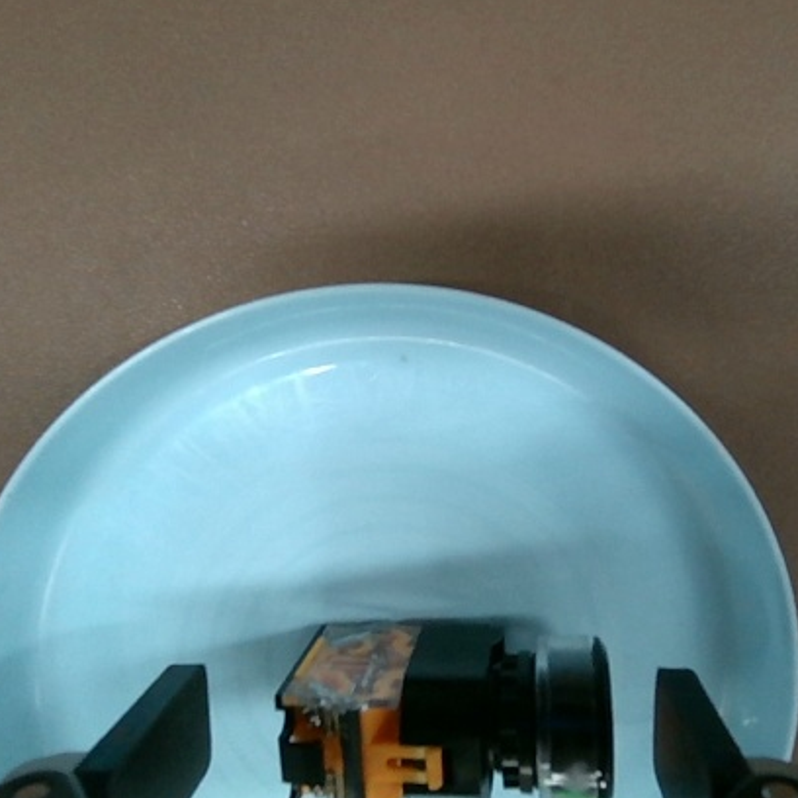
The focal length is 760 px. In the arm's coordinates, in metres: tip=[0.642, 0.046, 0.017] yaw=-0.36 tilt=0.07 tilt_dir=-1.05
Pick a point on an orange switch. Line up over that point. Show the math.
Orange switch: at (437, 718)
Spot straight below the gripper: (431, 709)
Offset right in the image ≈ 0.002 m
Offset up in the image ≈ 0.006 m
Image right, in the arm's axes = (cos(yaw), sin(yaw)) = (cos(-0.36), sin(-0.36)) = (0.936, -0.352)
Image up, in the arm's axes = (-sin(yaw), cos(yaw)) = (0.352, 0.936)
Move = offset right × image right + offset up × image up = 0.002 × (0.936, -0.352) + 0.006 × (0.352, 0.936) = (0.004, 0.005) m
Target = tip + move = (0.642, 0.046) + (0.004, 0.005) = (0.646, 0.051) m
Distance to move = √(0.004² + 0.005²) = 0.006 m
Lined up before the move (within 0.02 m)? 0.006 < 0.02, so yes
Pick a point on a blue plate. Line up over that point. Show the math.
Blue plate: at (143, 495)
Spot straight below the gripper: (431, 709)
Offset right in the image ≈ -0.062 m
Offset up in the image ≈ 0.046 m
Image right, in the arm's axes = (cos(yaw), sin(yaw)) = (cos(-0.36), sin(-0.36)) = (0.936, -0.352)
Image up, in the arm's axes = (-sin(yaw), cos(yaw)) = (0.352, 0.936)
Move = offset right × image right + offset up × image up = -0.062 × (0.936, -0.352) + 0.046 × (0.352, 0.936) = (-0.042, 0.065) m
Target = tip + move = (0.642, 0.046) + (-0.042, 0.065) = (0.600, 0.111) m
Distance to move = √((-0.042)² + 0.065²) = 0.077 m
Lined up before the move (within 0.02 m)? 0.077 ≥ 0.02, so no
